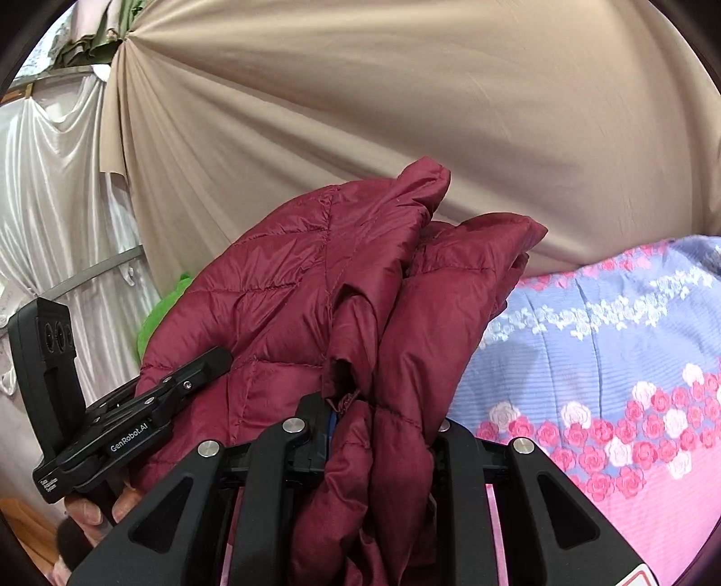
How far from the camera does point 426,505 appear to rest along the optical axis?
6.2cm

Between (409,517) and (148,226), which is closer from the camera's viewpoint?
(409,517)

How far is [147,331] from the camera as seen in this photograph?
1.893 feet

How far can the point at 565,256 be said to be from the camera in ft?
1.210

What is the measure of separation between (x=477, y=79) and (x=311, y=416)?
15.28 inches

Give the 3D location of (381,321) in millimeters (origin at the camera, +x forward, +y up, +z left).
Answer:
(91, -6, -7)

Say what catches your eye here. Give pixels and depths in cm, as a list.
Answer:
- beige backdrop cloth (406, 90): 28.1 cm

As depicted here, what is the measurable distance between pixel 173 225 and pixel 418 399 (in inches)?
30.82

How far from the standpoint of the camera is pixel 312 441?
7.4 cm

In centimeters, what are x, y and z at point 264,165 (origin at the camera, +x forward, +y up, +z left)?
(42.7, 24.1, 16.9)

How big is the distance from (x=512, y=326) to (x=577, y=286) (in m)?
0.135

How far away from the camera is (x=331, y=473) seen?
6.4cm

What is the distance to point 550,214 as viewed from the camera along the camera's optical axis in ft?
1.104

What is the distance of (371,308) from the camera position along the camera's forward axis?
92 millimetres

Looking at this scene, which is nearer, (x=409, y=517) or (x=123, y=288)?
(x=409, y=517)

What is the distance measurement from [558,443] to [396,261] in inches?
10.26

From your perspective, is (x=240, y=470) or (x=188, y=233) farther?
(x=188, y=233)

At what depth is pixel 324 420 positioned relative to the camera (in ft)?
0.267
